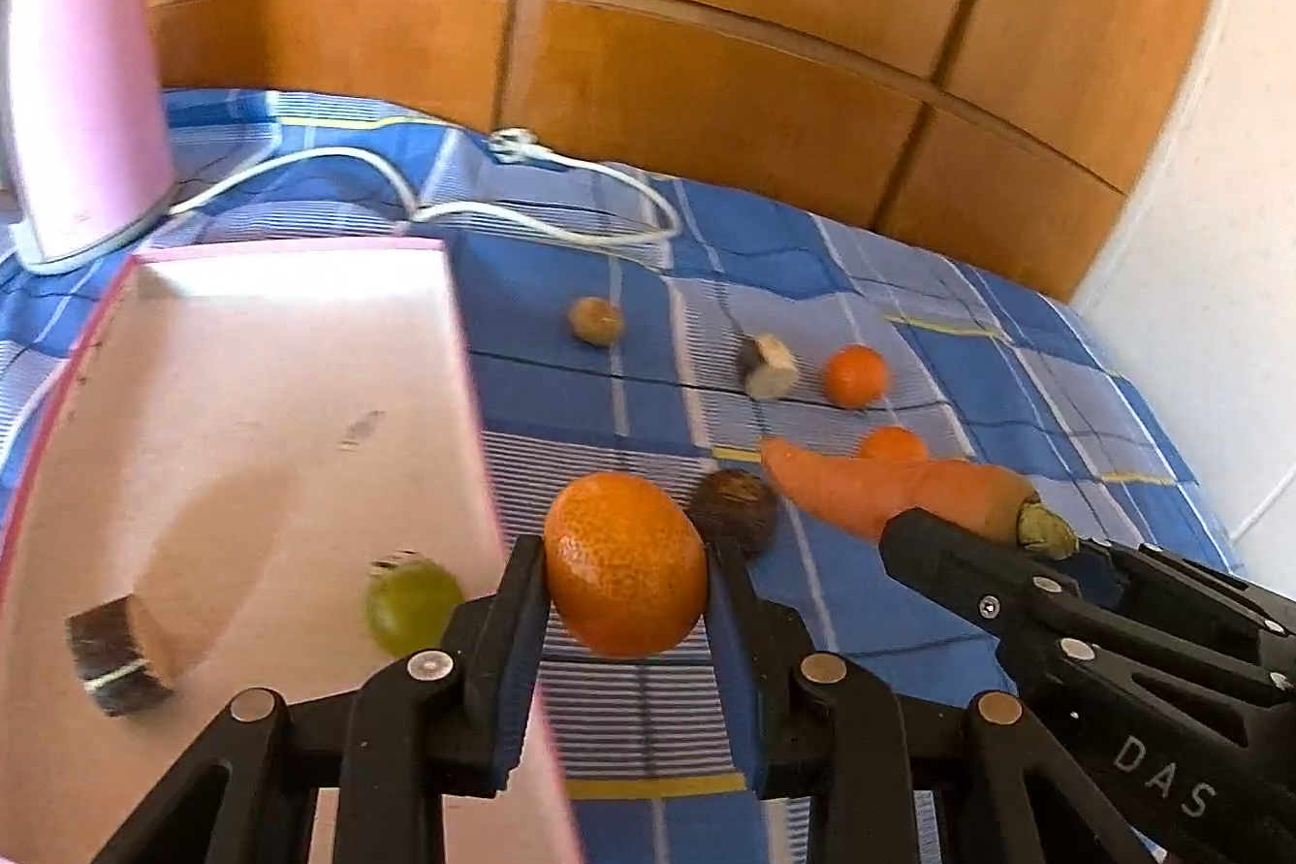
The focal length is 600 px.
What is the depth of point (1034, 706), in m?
0.069
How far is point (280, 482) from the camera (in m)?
0.206
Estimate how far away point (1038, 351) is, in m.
0.468
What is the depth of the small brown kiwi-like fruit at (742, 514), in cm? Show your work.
Actual size ≈ 3.7 cm
Edges: (692, 494), (774, 527)
Apparent size = √((774 − 692)² + (527 − 494)²) = 88 px
Distance = focal length × actual size / apparent size = 600 × 3.7 / 88 = 25.2 cm
